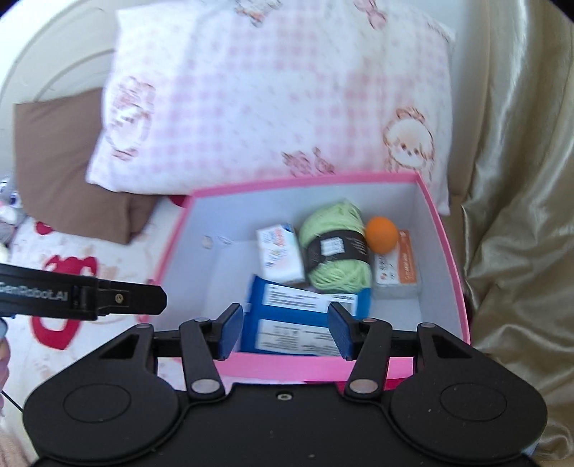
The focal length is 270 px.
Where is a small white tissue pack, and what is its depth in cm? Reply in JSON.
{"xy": [278, 251], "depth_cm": 30.4}
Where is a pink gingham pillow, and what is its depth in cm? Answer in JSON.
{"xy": [272, 93], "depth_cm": 35.8}
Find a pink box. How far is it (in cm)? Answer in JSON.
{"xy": [445, 247], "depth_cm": 21.2}
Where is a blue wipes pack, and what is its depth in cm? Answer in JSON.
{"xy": [287, 316], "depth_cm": 25.1}
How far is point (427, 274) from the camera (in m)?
0.256
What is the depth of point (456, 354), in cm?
6.8
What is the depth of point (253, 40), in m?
0.321
